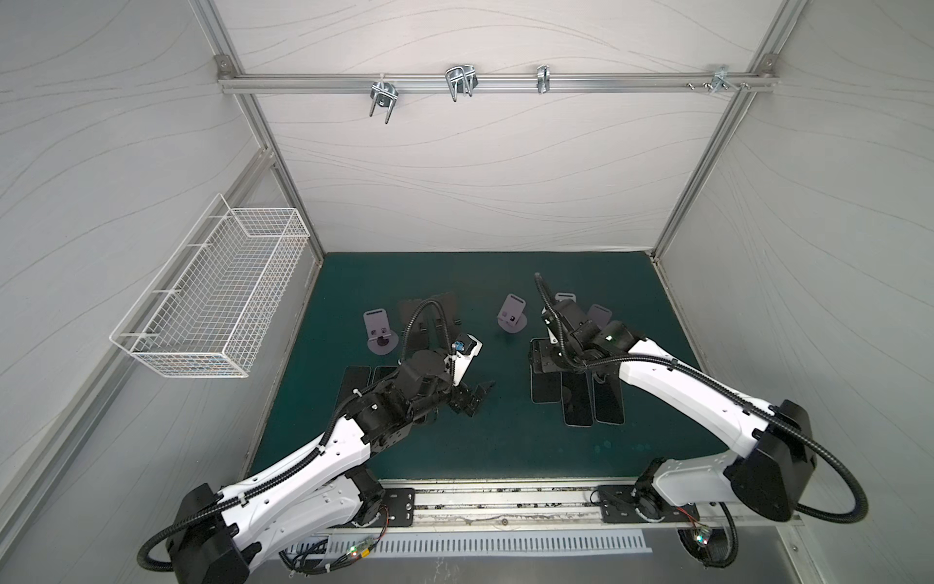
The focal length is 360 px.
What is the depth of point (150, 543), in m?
0.396
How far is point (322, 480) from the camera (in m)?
0.486
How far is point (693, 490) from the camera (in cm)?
57.2
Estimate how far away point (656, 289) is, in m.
1.165
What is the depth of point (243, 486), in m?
0.440
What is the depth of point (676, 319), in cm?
108.7
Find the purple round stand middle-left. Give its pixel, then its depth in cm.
(381, 337), 96.9 cm
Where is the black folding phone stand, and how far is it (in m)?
(412, 312), 0.957 m
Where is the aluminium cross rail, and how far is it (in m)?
(746, 82), 0.807 m
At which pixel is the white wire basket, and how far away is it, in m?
(212, 308), 0.698 m
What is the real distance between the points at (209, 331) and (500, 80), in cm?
79.1
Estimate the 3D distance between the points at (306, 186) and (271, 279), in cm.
49.0
